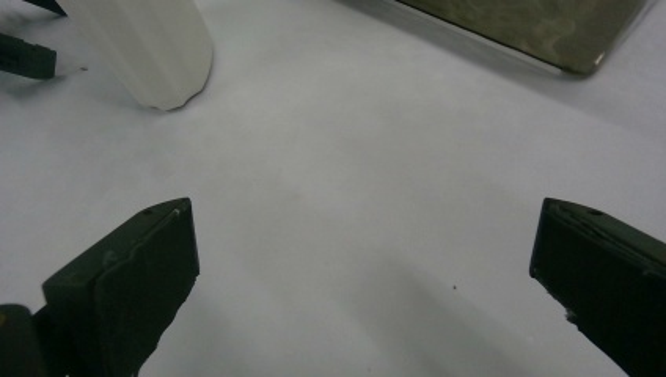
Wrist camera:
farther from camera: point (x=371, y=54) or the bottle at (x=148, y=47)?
Point (x=371, y=54) is the more distant one.
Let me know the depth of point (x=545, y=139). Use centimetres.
16.6 cm, roughly.
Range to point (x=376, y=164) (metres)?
About 0.170 m from the camera.
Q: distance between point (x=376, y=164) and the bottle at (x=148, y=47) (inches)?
They're about 5.3 in apart.
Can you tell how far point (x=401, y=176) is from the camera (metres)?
0.165 m.
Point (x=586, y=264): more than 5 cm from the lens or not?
Yes.
